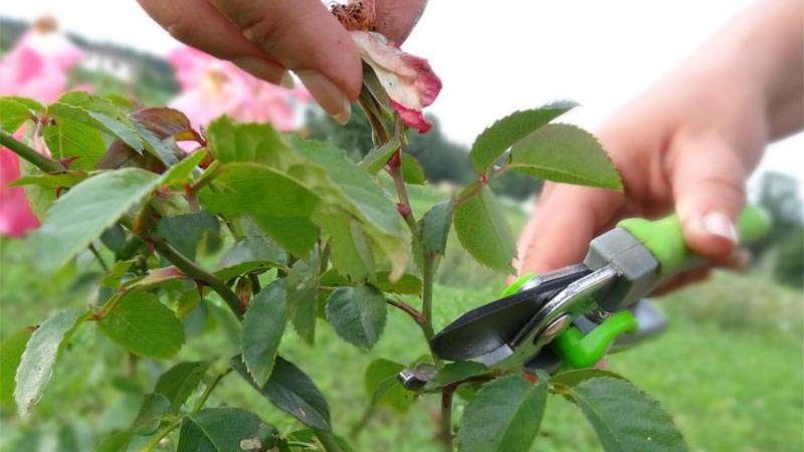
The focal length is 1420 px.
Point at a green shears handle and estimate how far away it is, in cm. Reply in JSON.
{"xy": [675, 242], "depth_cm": 69.2}
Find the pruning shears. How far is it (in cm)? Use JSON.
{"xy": [583, 300], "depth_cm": 64.6}
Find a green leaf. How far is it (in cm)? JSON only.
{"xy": [360, 201], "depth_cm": 44.5}
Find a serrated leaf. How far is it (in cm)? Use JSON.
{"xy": [94, 211], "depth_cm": 43.1}
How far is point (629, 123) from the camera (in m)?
0.89
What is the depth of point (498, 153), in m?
0.55
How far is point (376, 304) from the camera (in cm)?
55.2
